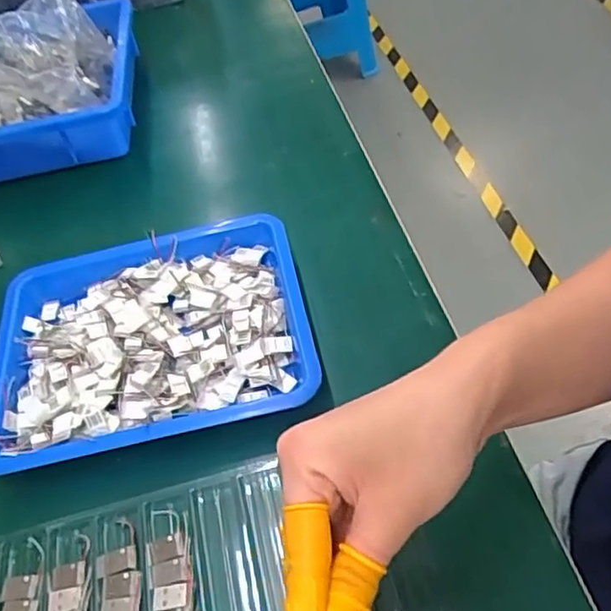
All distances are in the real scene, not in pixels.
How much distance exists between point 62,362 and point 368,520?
0.258 m

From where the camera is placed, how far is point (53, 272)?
471 millimetres

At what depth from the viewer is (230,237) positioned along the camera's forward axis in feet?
1.556

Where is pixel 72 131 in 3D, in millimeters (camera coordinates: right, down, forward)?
(-215, -160, 550)

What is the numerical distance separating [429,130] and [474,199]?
239mm

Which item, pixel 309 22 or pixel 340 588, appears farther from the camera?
pixel 309 22

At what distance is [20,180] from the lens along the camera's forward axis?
23.10 inches

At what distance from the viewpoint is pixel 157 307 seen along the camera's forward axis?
0.442m

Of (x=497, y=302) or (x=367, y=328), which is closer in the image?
(x=367, y=328)

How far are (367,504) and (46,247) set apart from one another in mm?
468

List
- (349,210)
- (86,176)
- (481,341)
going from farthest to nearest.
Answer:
(86,176)
(349,210)
(481,341)

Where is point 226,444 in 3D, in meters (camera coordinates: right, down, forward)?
(-0.047, 0.081, 0.368)

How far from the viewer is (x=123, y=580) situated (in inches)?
13.12

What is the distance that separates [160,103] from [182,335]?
0.317 meters

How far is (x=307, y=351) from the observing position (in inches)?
15.55

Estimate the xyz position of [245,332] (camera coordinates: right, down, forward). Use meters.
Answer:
(-0.041, 0.018, 0.421)

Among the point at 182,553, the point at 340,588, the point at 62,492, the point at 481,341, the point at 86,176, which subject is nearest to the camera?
the point at 340,588

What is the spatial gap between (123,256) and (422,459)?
0.310 m

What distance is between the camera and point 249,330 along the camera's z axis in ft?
1.383

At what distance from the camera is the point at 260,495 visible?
0.359m

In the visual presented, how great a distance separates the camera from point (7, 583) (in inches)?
13.40

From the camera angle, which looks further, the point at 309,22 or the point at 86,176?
the point at 309,22

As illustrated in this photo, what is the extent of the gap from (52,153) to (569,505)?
539 mm
